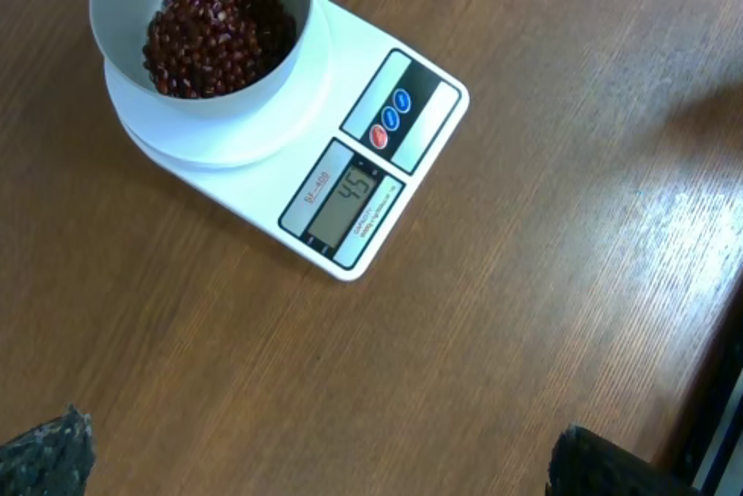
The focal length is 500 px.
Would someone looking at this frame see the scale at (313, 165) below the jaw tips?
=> No
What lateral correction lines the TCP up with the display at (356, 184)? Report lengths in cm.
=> Right 1.7 cm
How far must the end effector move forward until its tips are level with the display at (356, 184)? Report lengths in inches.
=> Approx. 9.3 in
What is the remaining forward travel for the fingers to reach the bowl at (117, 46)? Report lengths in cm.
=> Approx. 23.1 cm
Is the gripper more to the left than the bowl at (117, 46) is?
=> No
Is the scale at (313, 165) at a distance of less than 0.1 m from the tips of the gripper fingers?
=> No
